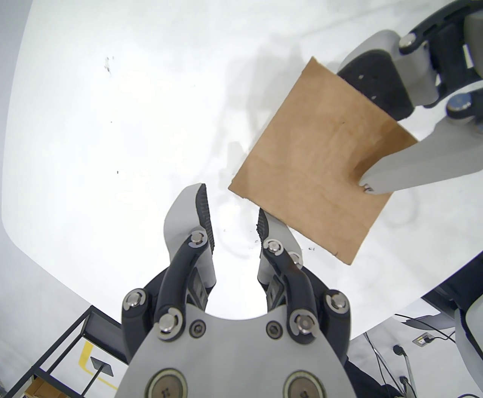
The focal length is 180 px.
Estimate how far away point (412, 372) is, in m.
1.145
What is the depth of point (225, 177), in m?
0.201
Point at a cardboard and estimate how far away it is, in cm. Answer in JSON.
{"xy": [302, 172], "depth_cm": 10.2}
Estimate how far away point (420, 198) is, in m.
0.173
